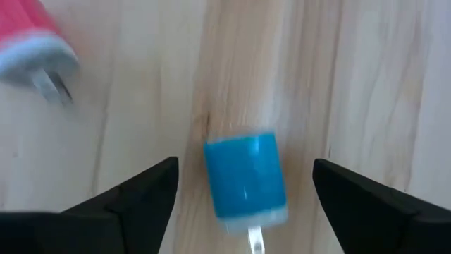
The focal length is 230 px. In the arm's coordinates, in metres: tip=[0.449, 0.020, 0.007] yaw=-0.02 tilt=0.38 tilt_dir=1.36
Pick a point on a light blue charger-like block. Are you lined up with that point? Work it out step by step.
Light blue charger-like block: at (245, 179)
Where the gripper would land: (248, 167)
Error right in the picture ≈ -0.003 m
Error up in the picture ≈ -0.003 m
Picture right, in the arm's axes = (cos(yaw), sin(yaw)) = (cos(-0.02), sin(-0.02)) = (1.000, -0.020)
Picture up, in the arm's axes = (-sin(yaw), cos(yaw)) = (0.020, 1.000)
Move = error right · picture right + error up · picture up = -0.003 · (1.000, -0.020) + (-0.003) · (0.020, 1.000) = (-0.003, -0.003) m
Target = tip + move = (0.449, 0.020) + (-0.003, -0.003) = (0.446, 0.017) m
Distance to move = √((-0.003)² + (-0.003)²) = 0.004 m
Lined up (within 0.02 m)? 0.004 < 0.02, so yes
